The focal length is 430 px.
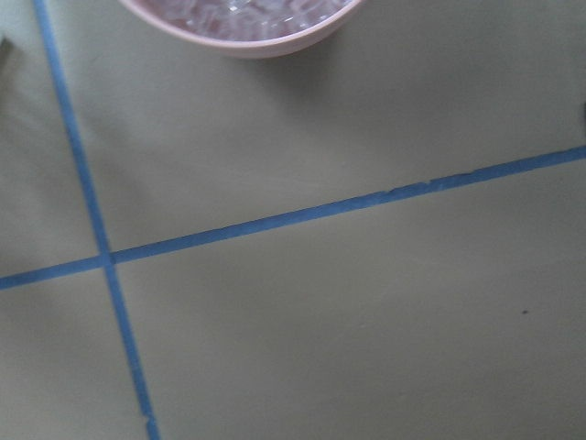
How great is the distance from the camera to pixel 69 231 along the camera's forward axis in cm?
34.5

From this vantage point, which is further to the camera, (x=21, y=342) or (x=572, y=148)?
(x=21, y=342)

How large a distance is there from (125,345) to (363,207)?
0.727ft

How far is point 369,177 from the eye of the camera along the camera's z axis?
33.5cm

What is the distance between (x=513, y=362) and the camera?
0.335 metres

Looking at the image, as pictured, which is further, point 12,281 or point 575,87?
point 12,281

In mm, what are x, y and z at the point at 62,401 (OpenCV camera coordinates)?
(-191, 147, 350)

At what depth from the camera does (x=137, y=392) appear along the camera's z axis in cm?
34.8

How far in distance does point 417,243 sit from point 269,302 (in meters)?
0.127

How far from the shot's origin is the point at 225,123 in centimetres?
33.8

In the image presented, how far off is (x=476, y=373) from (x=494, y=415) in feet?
0.121

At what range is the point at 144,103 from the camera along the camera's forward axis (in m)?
0.340

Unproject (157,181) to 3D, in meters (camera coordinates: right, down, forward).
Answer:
(-0.109, -0.032, 0.341)

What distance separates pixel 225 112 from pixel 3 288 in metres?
0.233

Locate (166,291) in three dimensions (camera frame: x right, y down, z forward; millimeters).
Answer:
(-103, 55, 344)

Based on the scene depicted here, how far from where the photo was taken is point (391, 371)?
339 millimetres

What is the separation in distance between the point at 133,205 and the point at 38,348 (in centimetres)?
14.3

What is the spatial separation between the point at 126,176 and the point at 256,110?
0.384 feet

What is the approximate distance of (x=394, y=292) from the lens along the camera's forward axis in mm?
337

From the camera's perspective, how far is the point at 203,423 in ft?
1.136
